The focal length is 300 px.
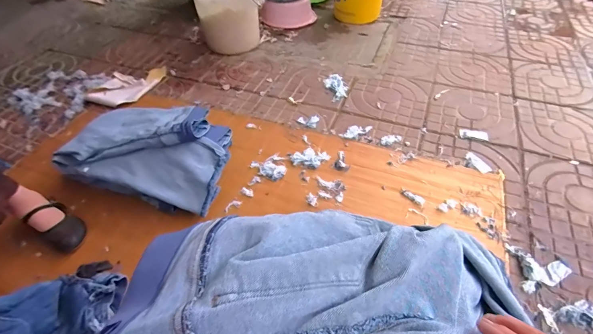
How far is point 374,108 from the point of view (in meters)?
1.169

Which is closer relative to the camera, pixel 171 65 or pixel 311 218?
pixel 311 218

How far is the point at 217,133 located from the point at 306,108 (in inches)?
14.52

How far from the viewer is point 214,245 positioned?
28.8 cm

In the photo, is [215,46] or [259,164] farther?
[215,46]

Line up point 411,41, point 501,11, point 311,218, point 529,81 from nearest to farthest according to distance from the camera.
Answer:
point 311,218 → point 529,81 → point 411,41 → point 501,11

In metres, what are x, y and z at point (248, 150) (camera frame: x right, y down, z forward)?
(-0.163, -0.056, 1.036)

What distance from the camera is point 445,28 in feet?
5.400

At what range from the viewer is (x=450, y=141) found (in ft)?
3.300

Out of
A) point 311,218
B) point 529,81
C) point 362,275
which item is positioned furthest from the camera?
point 529,81

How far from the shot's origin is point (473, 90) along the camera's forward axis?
3.923 ft

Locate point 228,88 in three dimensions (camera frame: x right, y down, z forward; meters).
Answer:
(-0.306, -0.353, 1.376)

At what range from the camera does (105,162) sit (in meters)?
0.920

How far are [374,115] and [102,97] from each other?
1.272 metres

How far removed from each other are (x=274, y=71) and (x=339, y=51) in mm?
378

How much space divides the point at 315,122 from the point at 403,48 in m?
0.737

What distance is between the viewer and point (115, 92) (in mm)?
1491

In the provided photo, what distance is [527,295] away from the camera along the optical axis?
64.4 cm

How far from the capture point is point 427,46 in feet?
4.909

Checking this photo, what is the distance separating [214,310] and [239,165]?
2.580ft

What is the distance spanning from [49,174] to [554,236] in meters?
1.705

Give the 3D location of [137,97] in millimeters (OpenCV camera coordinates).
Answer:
(-746, -325, 1453)

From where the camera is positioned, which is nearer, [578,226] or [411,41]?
[578,226]
